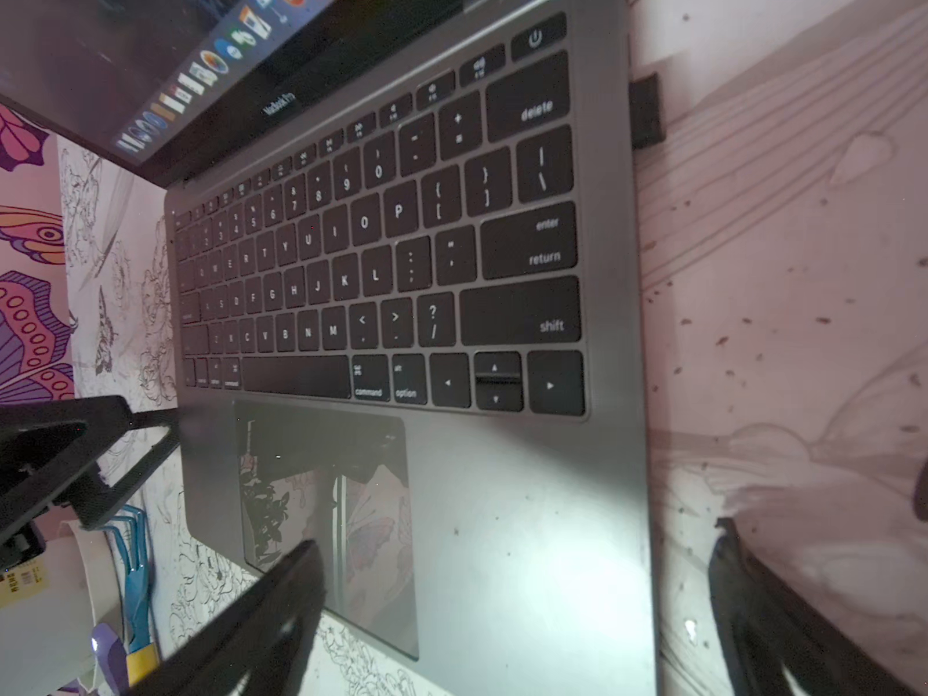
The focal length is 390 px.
Lining the jaws up with the wireless mouse receiver requires a translation of 3.2 cm to the right and 9.2 cm up.
The along-axis distance from the fingertips to the wireless mouse receiver works out to 5.0 cm.
Along where the gripper points, the separation between its tips and the laptop is 2.4 cm.
